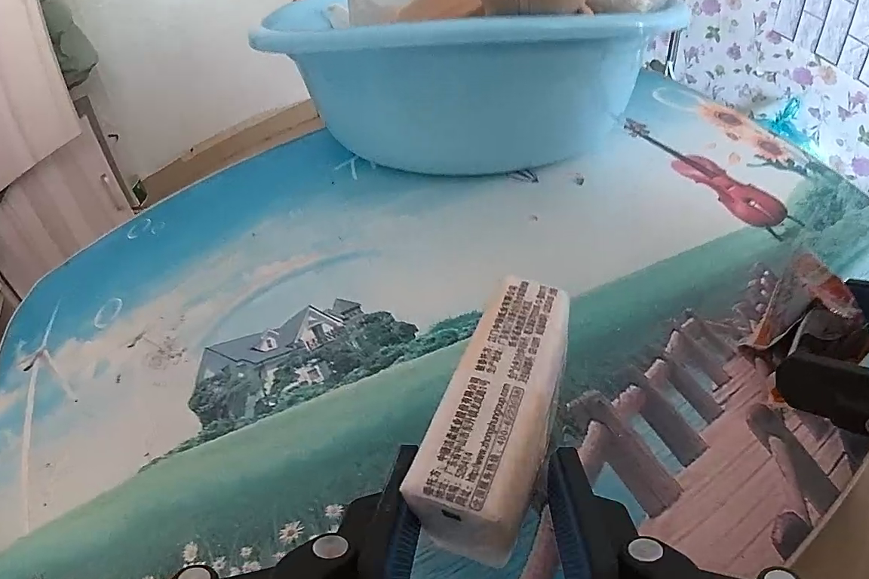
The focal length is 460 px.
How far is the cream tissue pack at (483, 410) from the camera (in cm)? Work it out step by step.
Real size ≈ 2.3 cm
Edges: (444, 394), (549, 438)
Size in pixels = sqrt((549 - 444)^2 + (438 - 394)^2) = 114 px
Distance from the camera = focal length * real size / size in pixels = 460 * 2.3 / 114 = 9.3 cm
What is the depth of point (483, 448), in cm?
8.6
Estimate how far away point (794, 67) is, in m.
0.905
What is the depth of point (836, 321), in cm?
11.8
